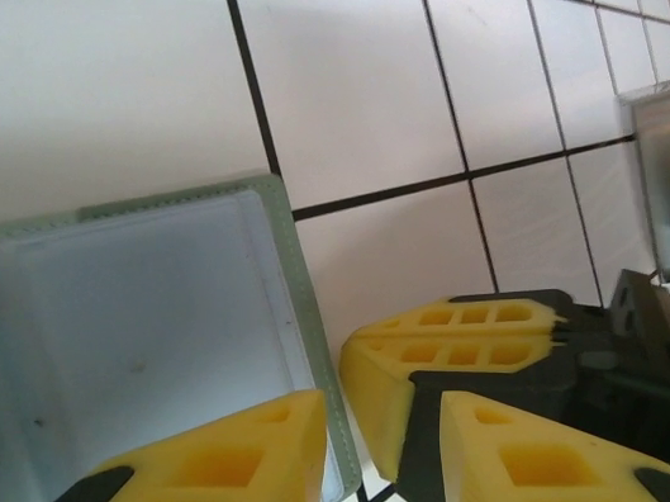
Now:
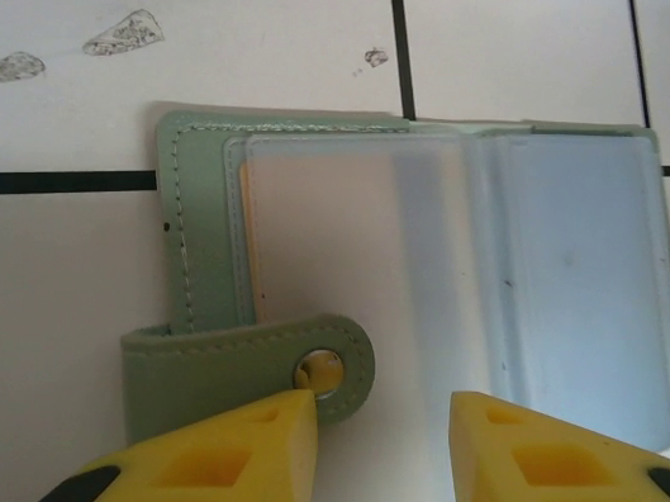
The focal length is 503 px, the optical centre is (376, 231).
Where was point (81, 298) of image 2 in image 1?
out of view
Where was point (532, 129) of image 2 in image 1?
[81, 216]
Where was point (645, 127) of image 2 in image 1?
[268, 170]
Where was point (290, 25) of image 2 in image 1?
out of view
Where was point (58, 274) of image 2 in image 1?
out of view
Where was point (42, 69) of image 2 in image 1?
out of view
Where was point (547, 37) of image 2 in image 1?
[101, 91]
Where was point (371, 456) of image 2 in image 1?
out of view
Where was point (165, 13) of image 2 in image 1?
out of view
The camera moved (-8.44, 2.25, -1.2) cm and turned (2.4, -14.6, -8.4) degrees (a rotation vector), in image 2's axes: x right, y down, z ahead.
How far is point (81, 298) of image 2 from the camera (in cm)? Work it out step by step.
Same point in image 1: out of view, so can't triangulate
Estimated depth ≈ 9.2 cm
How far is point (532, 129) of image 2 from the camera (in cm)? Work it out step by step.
Same point in image 1: (81, 216)
Lens distortion: small
Without the rotation = (81, 216) rotated by (-2.4, 14.6, 8.4) degrees = (237, 208)
Disparity in x = 237 − 532 = -295 px
Pixels from centre = 237 − 376 = -139 px
Depth = (focal length × move right − pixels from centre × move ahead) / disparity = (503 × (-8.44) − (-139) × (-1.2)) / (-295) = (-4245.32 − 166.8) / (-295) = -4412.12 / (-295) = 15.0 cm
